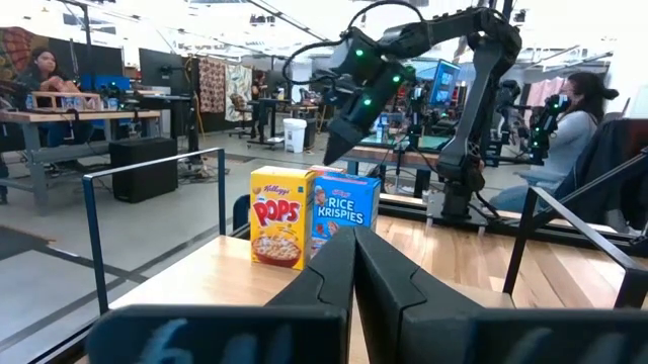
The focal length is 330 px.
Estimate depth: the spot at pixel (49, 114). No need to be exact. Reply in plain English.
The scene depth at the spot at pixel (49, 114) is 2.6 meters.

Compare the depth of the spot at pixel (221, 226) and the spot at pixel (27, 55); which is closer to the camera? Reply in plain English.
Of the spot at pixel (221, 226) and the spot at pixel (27, 55), the lower depth value goes to the spot at pixel (221, 226).

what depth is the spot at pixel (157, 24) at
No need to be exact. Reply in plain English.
The spot at pixel (157, 24) is at a depth of 4.5 meters.

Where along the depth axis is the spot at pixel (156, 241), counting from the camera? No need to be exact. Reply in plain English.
The camera is separated from the spot at pixel (156, 241) by 2.5 meters.

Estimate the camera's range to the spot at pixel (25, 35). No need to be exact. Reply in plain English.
From the lens, the spot at pixel (25, 35) is about 3.1 meters away.

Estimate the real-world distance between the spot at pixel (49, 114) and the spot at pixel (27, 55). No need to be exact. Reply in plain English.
A straight line from the spot at pixel (49, 114) to the spot at pixel (27, 55) would be 1.0 meters long.

